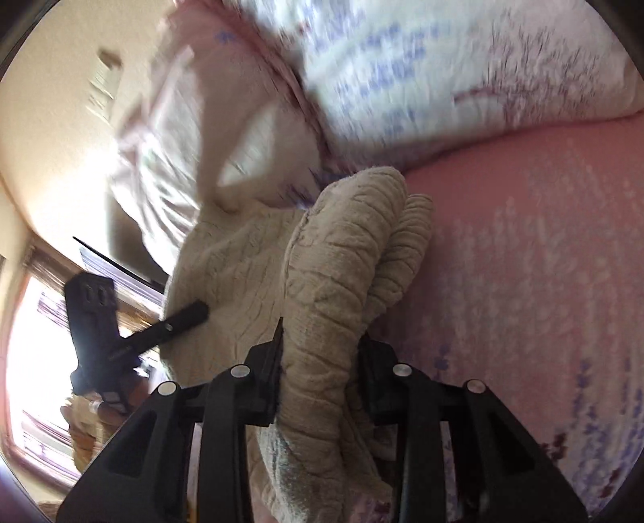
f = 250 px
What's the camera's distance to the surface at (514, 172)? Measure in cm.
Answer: 12.7 centimeters
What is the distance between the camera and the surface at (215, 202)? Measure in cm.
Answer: 24.8 centimeters
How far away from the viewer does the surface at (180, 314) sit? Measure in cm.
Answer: 16.5 centimeters
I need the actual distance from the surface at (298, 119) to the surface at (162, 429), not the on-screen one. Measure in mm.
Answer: 240 millimeters
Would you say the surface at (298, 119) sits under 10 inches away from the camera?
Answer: Yep
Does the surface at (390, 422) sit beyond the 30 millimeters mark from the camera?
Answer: Yep
